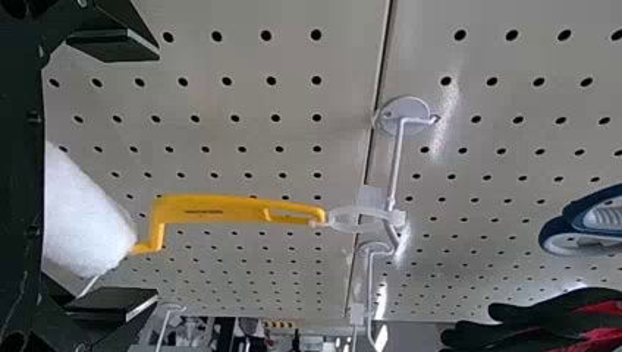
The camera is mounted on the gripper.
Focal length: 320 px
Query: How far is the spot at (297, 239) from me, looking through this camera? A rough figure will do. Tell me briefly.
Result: I'd estimate 34 cm.
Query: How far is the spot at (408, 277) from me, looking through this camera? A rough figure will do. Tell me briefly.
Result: I'd estimate 39 cm.
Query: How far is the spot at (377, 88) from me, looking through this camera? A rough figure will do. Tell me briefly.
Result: I'd estimate 21 cm.
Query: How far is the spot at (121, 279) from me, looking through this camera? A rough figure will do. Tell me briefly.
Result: I'd estimate 42 cm.
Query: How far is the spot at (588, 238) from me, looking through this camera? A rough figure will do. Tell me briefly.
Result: I'd estimate 19 cm.
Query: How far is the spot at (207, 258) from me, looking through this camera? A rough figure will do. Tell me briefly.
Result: I'd estimate 37 cm.
